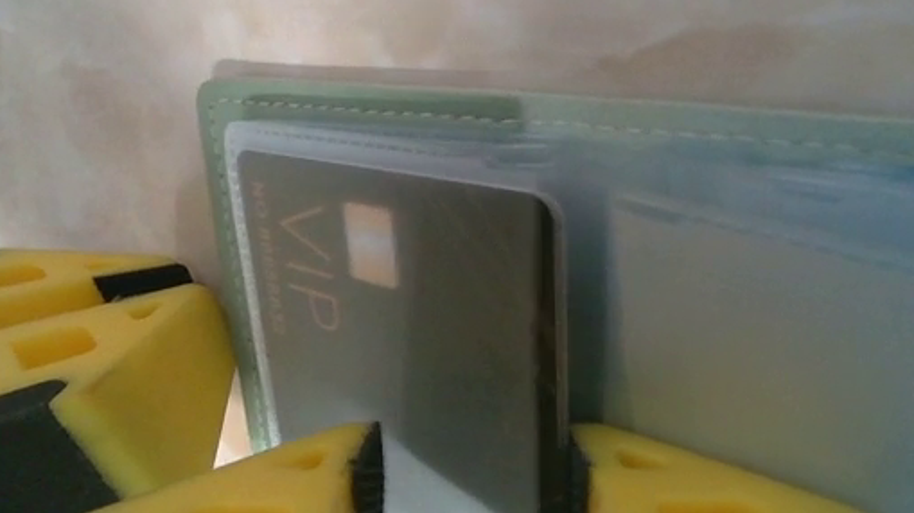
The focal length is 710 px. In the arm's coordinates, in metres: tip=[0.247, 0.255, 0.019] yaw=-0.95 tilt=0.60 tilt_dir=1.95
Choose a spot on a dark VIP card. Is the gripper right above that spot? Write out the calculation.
Dark VIP card: at (415, 309)
Spot straight below the gripper: (473, 457)
Offset right in the picture ≈ -0.009 m
Offset up in the picture ≈ 0.020 m
Picture right, in the arm's axes = (cos(yaw), sin(yaw)) = (cos(-0.95), sin(-0.95)) = (0.582, -0.813)
Picture up, in the arm's axes = (-sin(yaw), cos(yaw)) = (0.813, 0.582)
Move = offset right · picture right + offset up · picture up = -0.009 · (0.582, -0.813) + 0.020 · (0.813, 0.582) = (0.011, 0.019) m
New position = tip + move = (0.247, 0.255) + (0.011, 0.019) = (0.258, 0.274) m
Length of the move = √(0.011² + 0.019²) = 0.022 m
Lined up (within 0.02 m)? 0.022 ≥ 0.02, so no
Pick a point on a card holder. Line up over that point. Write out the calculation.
Card holder: at (756, 345)
Spot straight below the gripper: (473, 457)
Offset right in the picture ≈ 0.030 m
Offset up in the picture ≈ 0.021 m
Picture right, in the arm's axes = (cos(yaw), sin(yaw)) = (cos(-0.95), sin(-0.95)) = (0.582, -0.813)
Picture up, in the arm's axes = (-sin(yaw), cos(yaw)) = (0.813, 0.582)
Move = offset right · picture right + offset up · picture up = 0.030 · (0.582, -0.813) + 0.021 · (0.813, 0.582) = (0.035, -0.012) m
New position = tip + move = (0.247, 0.255) + (0.035, -0.012) = (0.282, 0.243) m
Length of the move = √(0.035² + (-0.012)²) = 0.037 m
Lined up already (within 0.02 m)? 0.037 ≥ 0.02, so no
